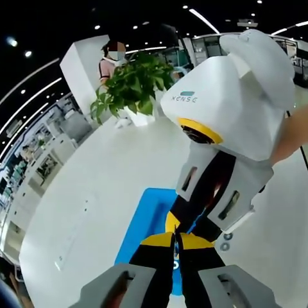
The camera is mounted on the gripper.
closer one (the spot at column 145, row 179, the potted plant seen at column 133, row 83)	spot at column 145, row 179
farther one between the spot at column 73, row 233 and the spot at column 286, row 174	spot at column 73, row 233
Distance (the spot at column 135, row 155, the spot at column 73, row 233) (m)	0.342
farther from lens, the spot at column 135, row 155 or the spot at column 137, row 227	spot at column 135, row 155
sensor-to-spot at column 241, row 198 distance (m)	0.085
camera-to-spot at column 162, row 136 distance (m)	0.499
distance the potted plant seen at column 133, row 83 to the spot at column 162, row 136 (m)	0.225
